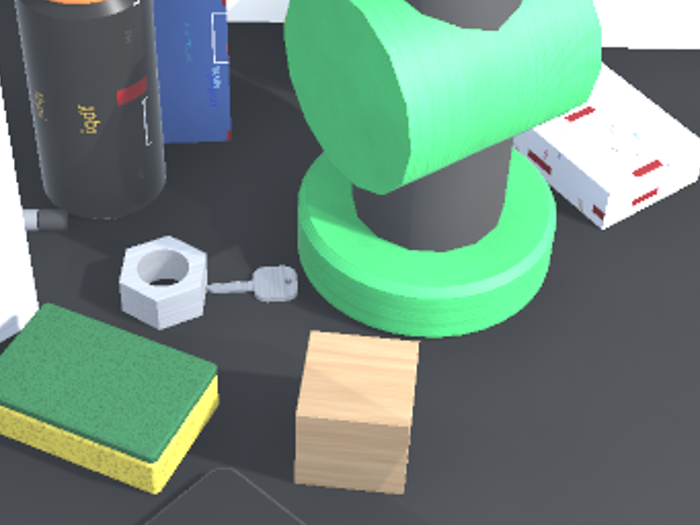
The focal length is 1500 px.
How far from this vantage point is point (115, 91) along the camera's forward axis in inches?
28.18

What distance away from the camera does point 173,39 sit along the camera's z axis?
77.2cm

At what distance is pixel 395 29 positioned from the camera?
2.032 ft

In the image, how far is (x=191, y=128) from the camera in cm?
81.5

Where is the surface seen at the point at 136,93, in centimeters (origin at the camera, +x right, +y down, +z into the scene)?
(-10.2, -8.1, 72.5)

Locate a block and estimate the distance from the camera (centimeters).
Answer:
[356,413], 63.1 centimeters

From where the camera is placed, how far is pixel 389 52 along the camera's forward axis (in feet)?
2.015

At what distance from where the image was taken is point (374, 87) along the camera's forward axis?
2.083ft

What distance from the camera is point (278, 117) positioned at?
840mm

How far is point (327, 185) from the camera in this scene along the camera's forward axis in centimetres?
75.0

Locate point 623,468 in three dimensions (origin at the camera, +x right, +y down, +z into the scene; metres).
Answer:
(0.124, 0.093, 0.675)
